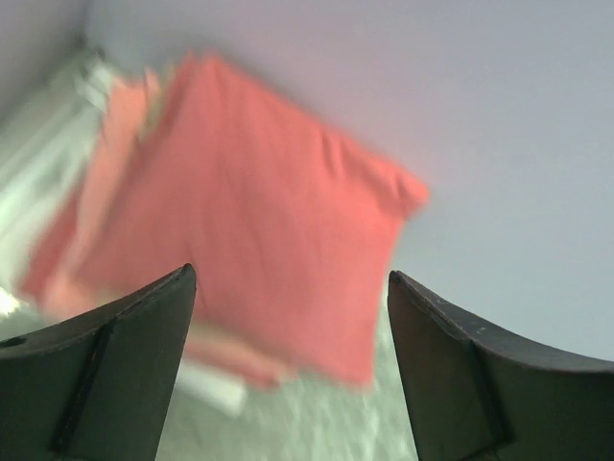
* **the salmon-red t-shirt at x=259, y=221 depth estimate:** 11.8 inches
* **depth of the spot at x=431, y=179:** 14.3 inches
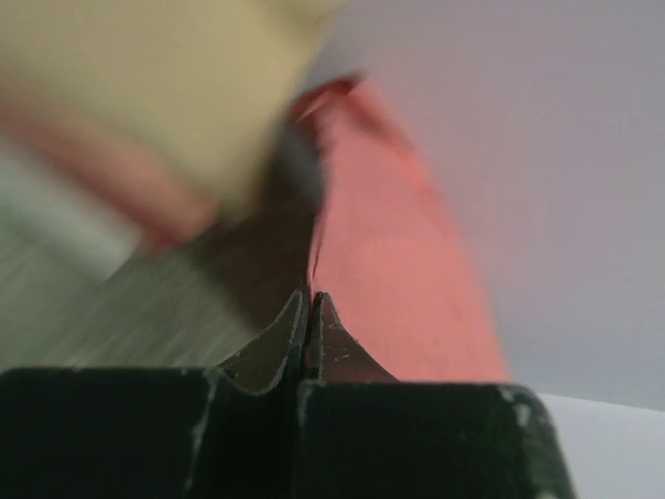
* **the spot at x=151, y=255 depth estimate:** 15.3 inches
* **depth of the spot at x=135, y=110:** 11.0 inches
